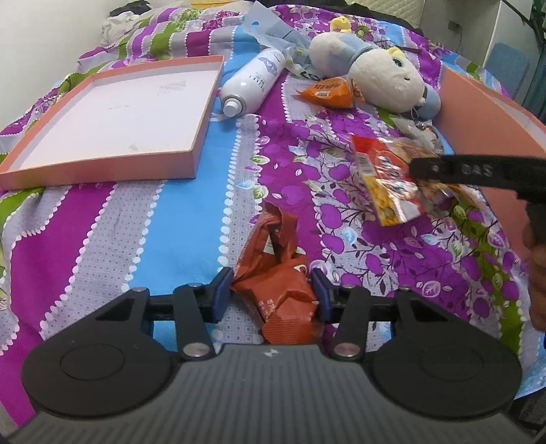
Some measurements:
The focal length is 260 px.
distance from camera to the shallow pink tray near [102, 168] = 21 cm.
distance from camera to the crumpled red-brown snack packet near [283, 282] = 13 cm.
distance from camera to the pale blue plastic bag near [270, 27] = 43 cm.
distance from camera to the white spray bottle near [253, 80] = 31 cm.
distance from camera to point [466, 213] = 23 cm.
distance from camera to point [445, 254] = 19 cm.
